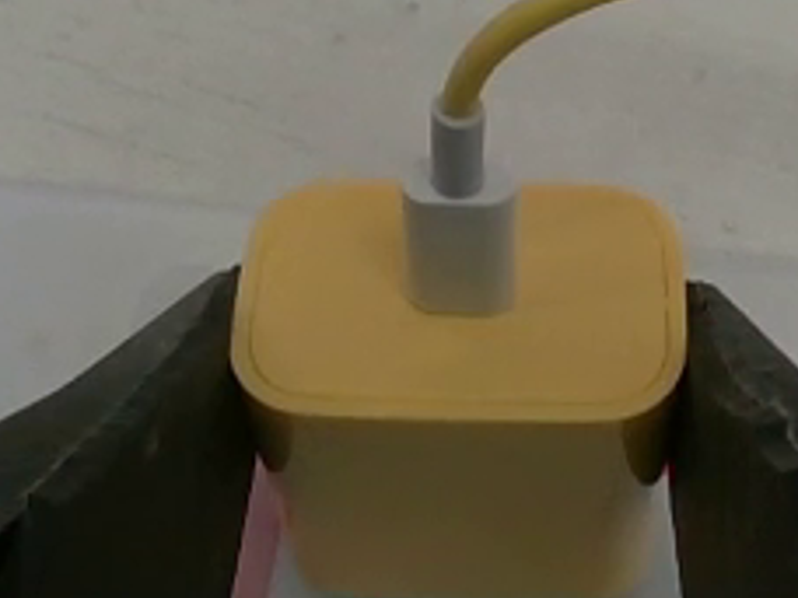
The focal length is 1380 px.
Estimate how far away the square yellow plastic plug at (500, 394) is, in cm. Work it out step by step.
Physical size ≈ 3.8 cm
Edge pixels: (245, 390), (669, 397)
Size in the image = √((669 − 245)² + (397 − 390)²) = 424 px
Depth = focal length × physical size ÷ size in the image = 1380 × 3.8 ÷ 424 = 12.4 cm
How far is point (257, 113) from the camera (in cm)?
23.1
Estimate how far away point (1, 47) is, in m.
0.24
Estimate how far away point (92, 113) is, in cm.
23.2
